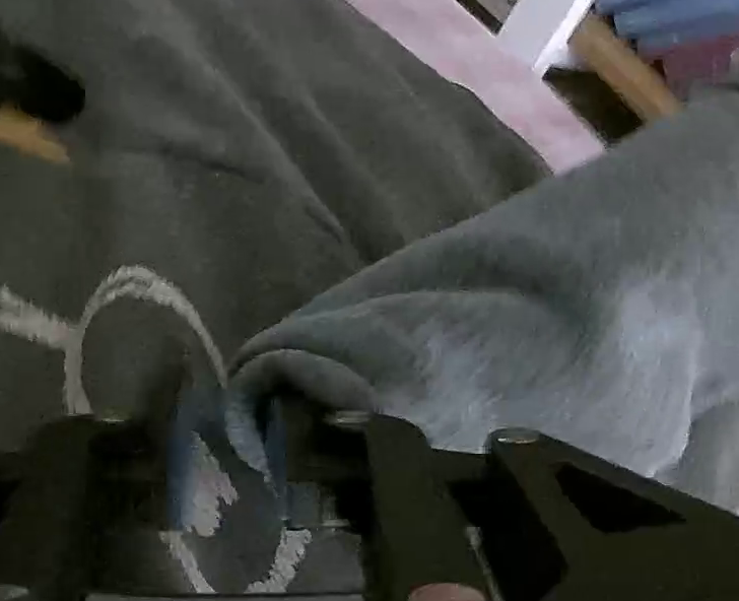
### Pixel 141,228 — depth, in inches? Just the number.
7.1

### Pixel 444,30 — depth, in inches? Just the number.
17.8

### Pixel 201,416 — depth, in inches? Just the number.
5.9

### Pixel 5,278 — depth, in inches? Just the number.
6.1

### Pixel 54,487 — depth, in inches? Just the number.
2.8

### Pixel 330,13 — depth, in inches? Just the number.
11.7

